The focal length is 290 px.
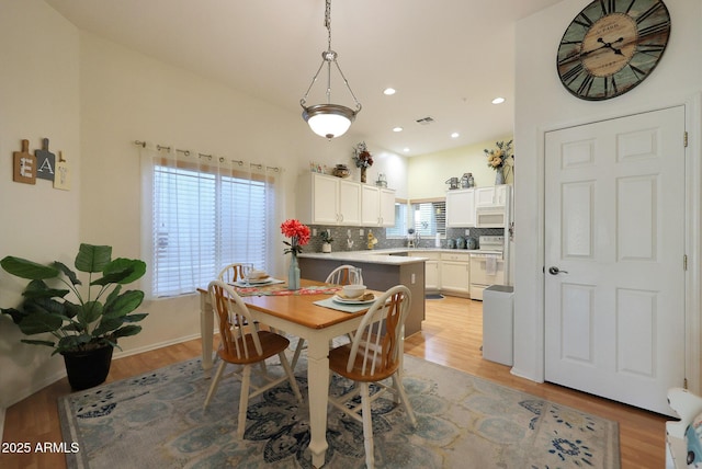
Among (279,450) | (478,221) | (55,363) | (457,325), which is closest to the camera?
(279,450)

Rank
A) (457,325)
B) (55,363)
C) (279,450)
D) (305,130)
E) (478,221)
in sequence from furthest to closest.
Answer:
(478,221)
(305,130)
(457,325)
(55,363)
(279,450)

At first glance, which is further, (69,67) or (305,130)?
(305,130)

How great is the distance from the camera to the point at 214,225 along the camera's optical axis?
3.42 m

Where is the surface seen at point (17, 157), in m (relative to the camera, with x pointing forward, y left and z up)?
(2.07, 2.38, 0.55)

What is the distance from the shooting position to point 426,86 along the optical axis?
3479 mm

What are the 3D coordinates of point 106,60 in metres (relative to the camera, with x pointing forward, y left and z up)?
(2.72, 2.28, 1.62)

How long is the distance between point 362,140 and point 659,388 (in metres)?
4.82

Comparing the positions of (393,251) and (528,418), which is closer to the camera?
(528,418)

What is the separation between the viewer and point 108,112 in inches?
108

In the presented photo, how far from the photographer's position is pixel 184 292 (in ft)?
10.5

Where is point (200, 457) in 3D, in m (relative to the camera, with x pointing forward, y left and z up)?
(1.56, 0.81, -1.19)

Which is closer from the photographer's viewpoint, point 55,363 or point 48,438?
point 48,438

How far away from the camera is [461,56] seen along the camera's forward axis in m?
2.90

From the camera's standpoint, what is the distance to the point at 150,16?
2.40 m

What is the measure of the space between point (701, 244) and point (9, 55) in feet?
15.4

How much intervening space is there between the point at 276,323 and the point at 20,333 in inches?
82.1

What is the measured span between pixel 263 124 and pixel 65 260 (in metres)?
2.59

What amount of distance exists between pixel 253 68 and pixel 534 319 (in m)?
3.66

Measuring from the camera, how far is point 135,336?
114 inches

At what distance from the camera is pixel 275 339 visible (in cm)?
206

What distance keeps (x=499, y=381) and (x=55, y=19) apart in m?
4.63

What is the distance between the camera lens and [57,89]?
237cm
